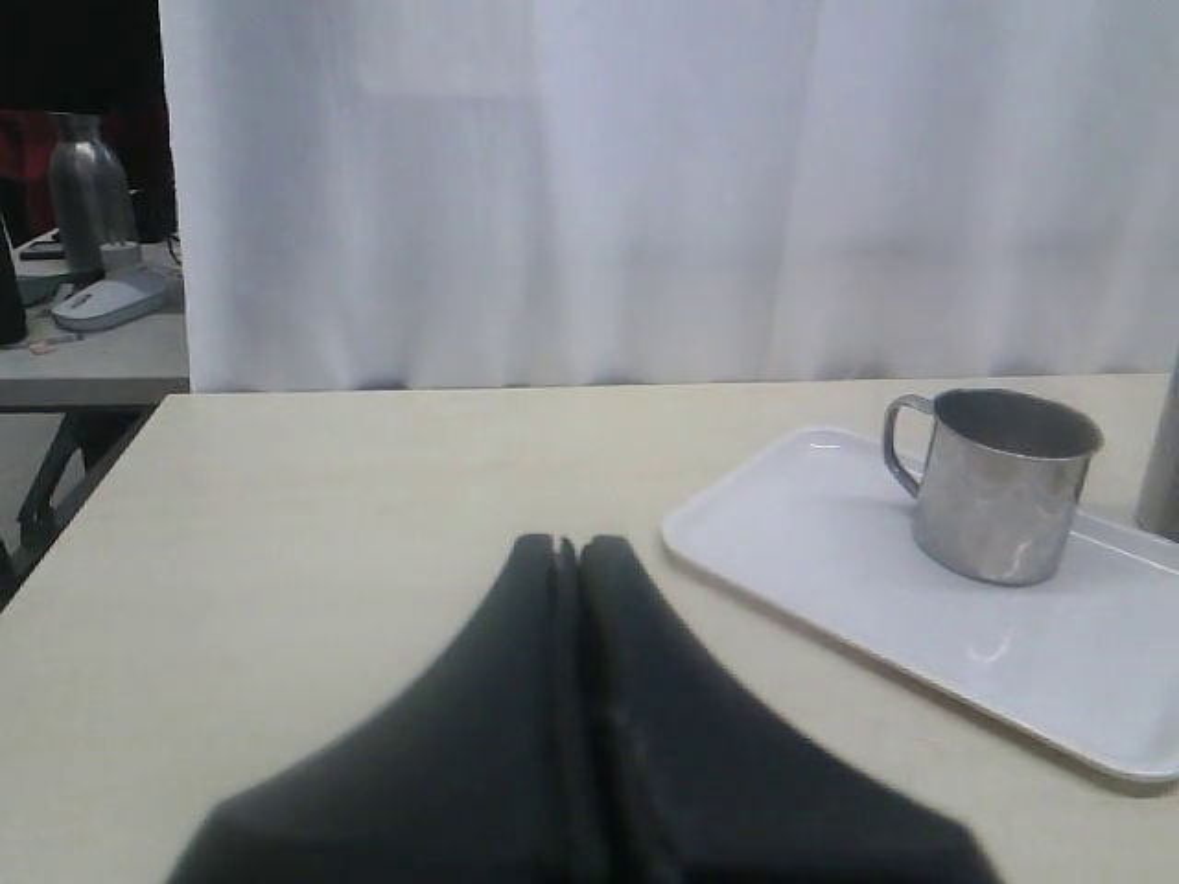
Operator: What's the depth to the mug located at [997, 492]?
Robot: about 46.5 centimetres
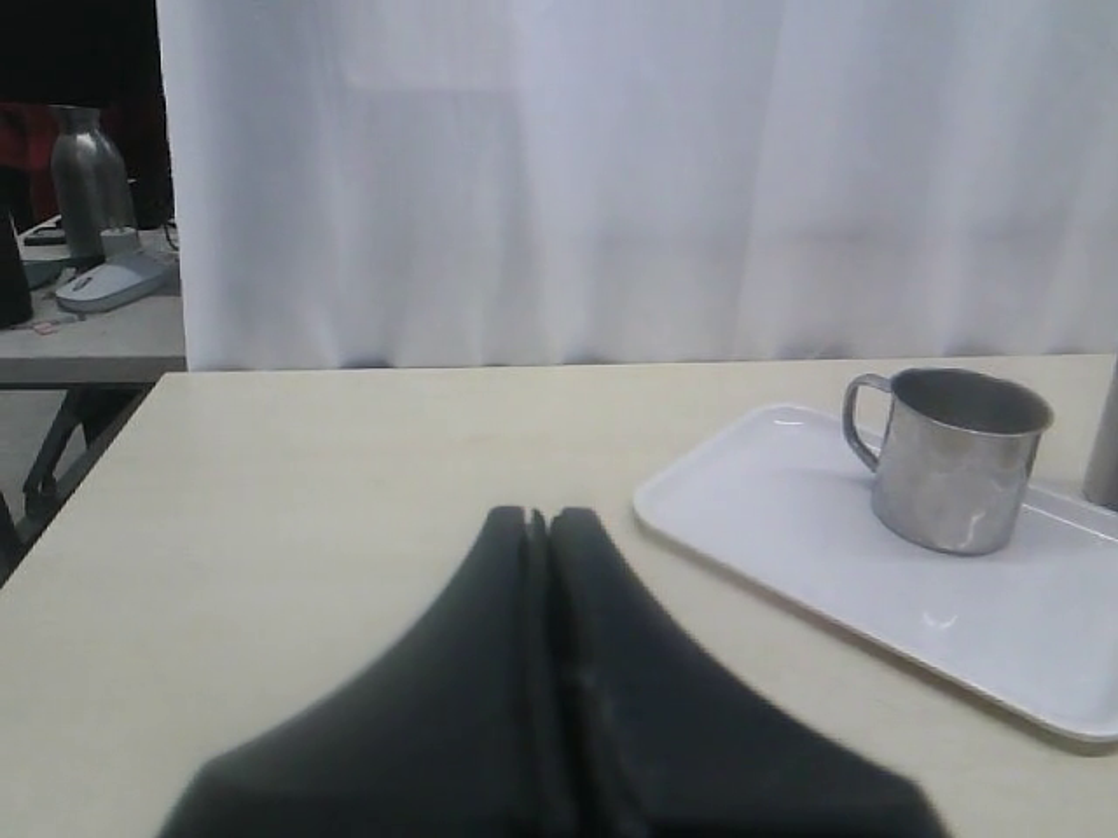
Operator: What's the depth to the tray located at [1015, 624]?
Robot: about 43.9 centimetres
